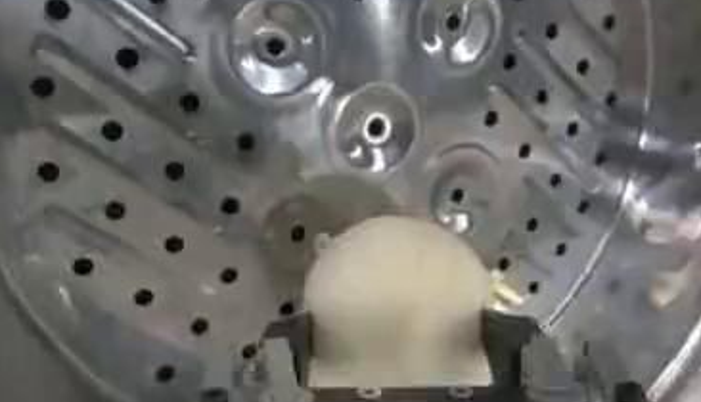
* **lens-to-spot at (374, 180) distance:** 248 mm
* **foreground pick, the spot at (347, 401) vs the spot at (184, 180):** the spot at (347, 401)
* **the spot at (520, 94) vs the spot at (54, 270) closest:** the spot at (54, 270)
* **depth reading for the spot at (196, 299):** 240 mm
* **depth of the spot at (292, 142):** 232 mm
